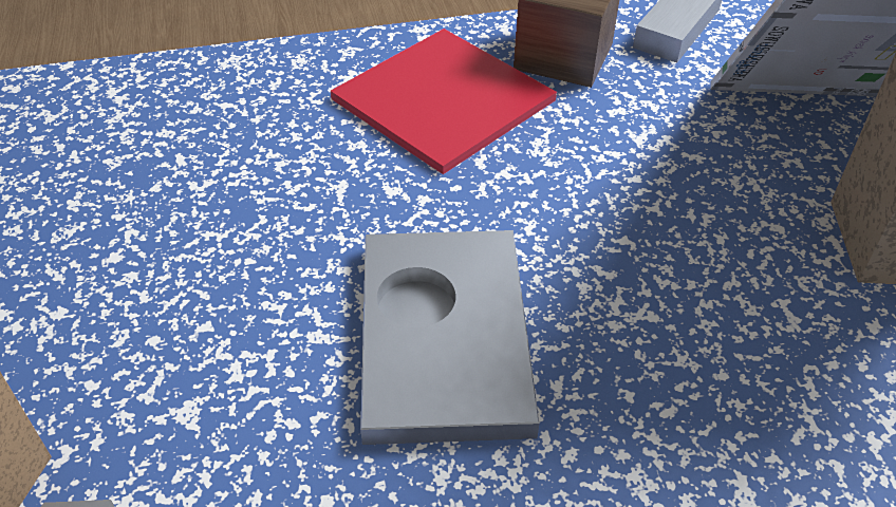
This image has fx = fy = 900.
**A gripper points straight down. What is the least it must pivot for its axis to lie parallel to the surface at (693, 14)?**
89°

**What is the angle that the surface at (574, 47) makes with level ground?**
90°

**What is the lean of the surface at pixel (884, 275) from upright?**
0°

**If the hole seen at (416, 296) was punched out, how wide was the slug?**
3.4 cm

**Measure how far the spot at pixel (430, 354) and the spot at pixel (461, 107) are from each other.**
16.8 cm

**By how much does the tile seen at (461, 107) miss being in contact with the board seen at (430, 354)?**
5.1 cm

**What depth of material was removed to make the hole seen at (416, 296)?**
0.9 cm

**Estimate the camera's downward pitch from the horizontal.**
47°

